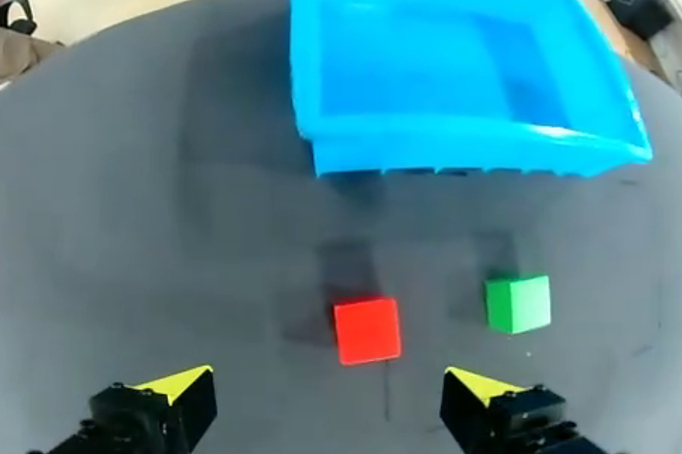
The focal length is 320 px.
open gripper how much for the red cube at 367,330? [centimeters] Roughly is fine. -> 3cm
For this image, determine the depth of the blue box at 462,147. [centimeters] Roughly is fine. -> 14cm
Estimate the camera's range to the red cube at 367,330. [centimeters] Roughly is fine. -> 15cm
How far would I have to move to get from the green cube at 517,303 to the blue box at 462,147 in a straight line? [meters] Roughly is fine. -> 0.09m
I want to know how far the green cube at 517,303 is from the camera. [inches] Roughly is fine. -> 6in
